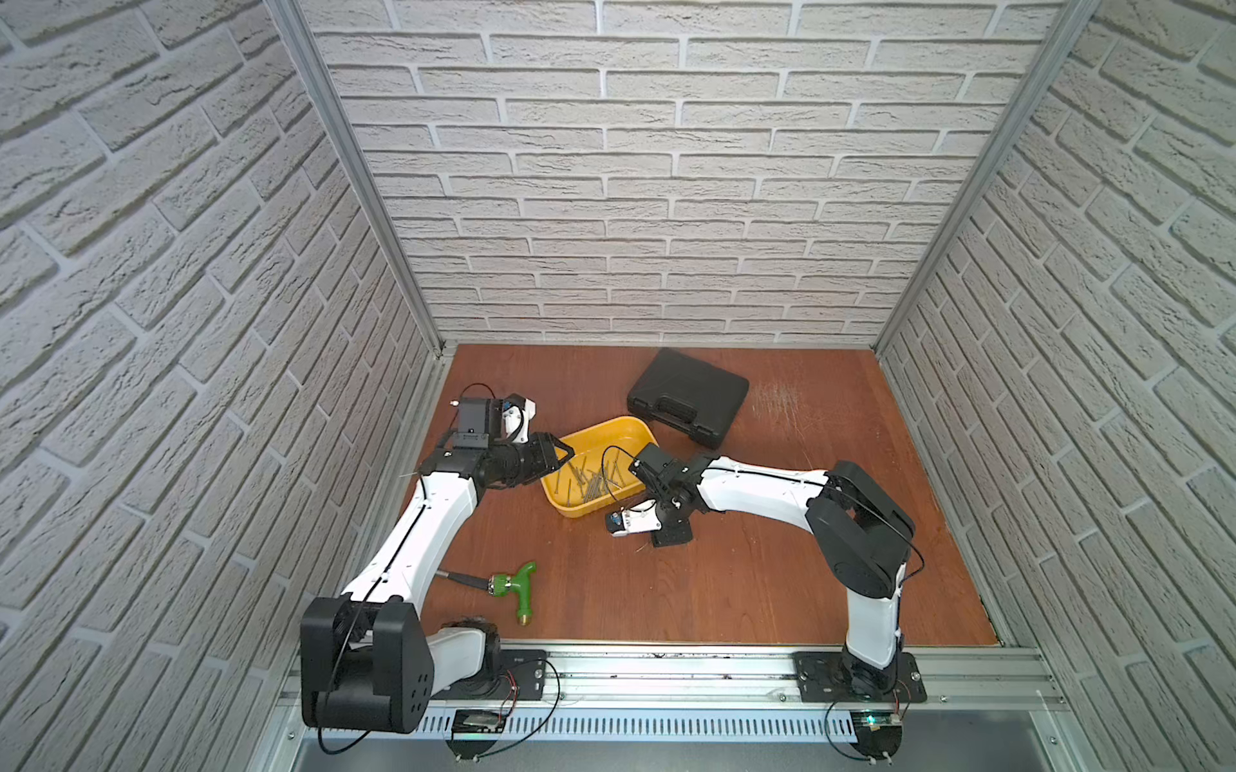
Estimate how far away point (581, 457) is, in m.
1.015
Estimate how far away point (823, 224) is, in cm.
100.2
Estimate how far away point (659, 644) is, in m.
0.795
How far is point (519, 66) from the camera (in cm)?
77.5
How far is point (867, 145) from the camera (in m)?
0.874
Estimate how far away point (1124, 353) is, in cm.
63.9
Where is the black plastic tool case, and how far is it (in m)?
(702, 399), 1.045 m
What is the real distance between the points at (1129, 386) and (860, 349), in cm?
62.8
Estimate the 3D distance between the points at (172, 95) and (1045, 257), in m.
1.241
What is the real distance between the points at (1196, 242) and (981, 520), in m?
0.561
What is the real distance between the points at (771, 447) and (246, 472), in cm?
94.7
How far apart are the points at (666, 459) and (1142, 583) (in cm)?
65.3
